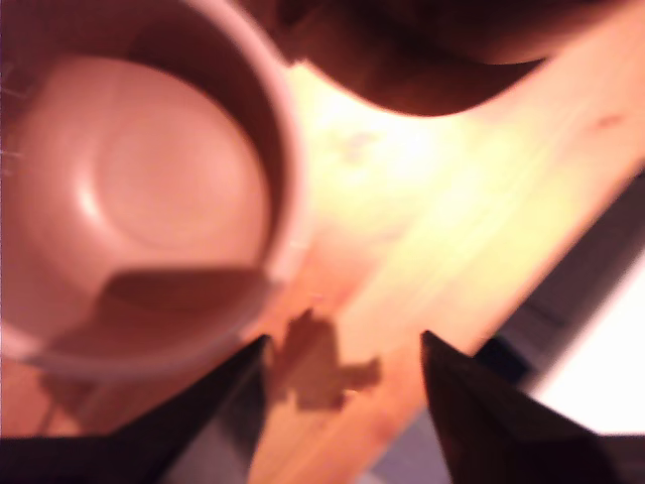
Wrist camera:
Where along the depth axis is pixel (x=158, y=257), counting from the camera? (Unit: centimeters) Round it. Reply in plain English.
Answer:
Roughly 29 cm.
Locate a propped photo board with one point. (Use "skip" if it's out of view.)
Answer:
skip
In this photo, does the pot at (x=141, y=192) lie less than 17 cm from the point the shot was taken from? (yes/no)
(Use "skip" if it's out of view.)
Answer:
no
